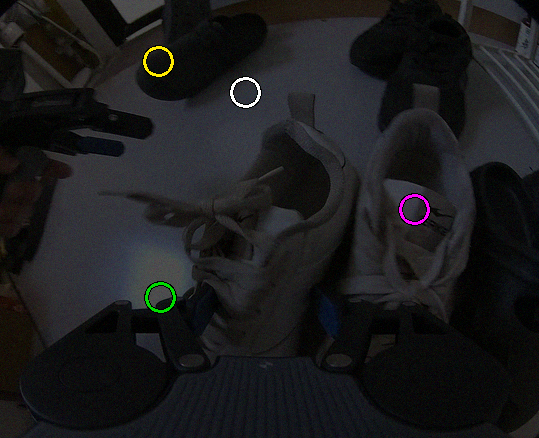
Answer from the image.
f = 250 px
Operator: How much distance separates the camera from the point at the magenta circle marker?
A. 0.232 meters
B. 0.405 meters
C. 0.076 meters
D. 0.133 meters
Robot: D
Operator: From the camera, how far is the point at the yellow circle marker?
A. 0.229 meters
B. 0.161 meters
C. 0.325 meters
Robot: C
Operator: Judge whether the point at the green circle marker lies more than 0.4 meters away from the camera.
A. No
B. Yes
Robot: A
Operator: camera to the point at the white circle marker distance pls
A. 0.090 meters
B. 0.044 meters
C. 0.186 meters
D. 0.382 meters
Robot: D
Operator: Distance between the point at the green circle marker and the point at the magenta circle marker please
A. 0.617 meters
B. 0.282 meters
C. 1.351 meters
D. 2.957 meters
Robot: B
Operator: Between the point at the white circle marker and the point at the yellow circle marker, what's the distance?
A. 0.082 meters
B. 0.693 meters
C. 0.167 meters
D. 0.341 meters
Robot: C
